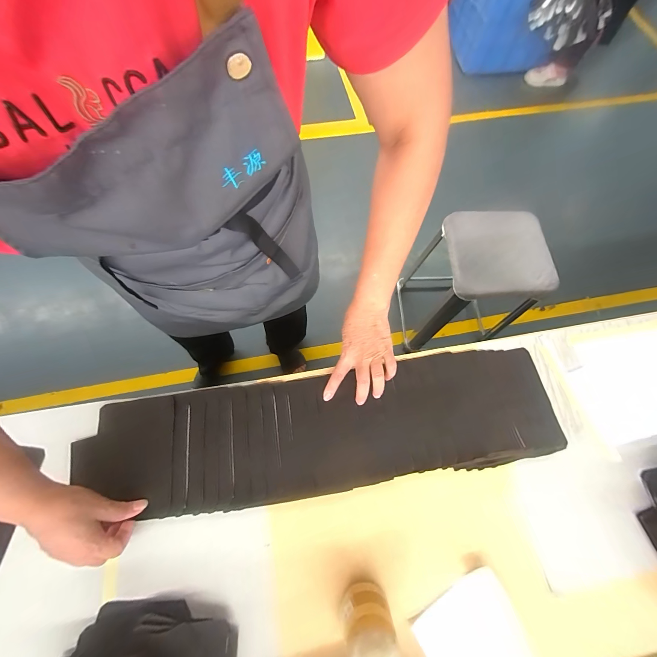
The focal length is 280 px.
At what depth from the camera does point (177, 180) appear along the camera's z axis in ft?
0.655

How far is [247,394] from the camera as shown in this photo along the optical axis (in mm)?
461

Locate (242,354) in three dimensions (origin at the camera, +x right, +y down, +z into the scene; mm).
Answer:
(-356, 107, 1169)

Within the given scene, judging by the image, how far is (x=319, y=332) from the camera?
1.243m

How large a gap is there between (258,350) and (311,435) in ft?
2.565

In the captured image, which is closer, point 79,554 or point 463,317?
point 79,554

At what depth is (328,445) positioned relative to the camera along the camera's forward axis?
0.441m

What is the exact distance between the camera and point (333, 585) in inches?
15.12

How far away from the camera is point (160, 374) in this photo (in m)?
1.217

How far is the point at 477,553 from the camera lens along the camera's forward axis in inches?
16.01

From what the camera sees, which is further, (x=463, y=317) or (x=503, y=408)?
(x=463, y=317)

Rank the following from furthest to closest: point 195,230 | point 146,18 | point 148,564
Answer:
point 148,564
point 195,230
point 146,18

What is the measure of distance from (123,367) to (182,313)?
0.921 meters

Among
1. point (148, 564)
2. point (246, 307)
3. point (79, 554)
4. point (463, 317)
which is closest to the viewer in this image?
point (79, 554)

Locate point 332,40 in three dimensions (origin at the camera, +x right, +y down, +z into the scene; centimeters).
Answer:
(0.3, -20.7, 20.3)

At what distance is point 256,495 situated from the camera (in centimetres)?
41.0

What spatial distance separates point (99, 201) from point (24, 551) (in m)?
0.544

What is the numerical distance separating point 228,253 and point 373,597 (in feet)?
1.559

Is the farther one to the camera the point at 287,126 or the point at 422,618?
the point at 422,618

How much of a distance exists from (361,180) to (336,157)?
160 millimetres

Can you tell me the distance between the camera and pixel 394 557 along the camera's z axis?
40.2cm

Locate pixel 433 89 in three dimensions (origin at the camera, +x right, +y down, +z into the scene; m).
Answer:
(0.096, -0.218, 0.258)

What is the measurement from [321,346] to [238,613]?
2.955 ft
